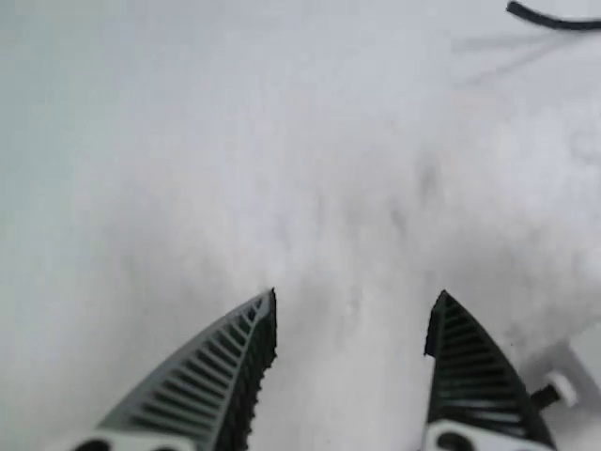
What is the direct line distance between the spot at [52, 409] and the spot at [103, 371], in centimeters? The distance is about 3.0 centimeters.
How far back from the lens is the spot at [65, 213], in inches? It's roughly 9.9 inches from the lens.
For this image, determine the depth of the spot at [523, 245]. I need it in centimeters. The camera is 18.0 centimeters from the spot at [523, 245].
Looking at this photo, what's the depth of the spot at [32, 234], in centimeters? Roughly 25.0 centimeters.
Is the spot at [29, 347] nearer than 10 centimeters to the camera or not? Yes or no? No.
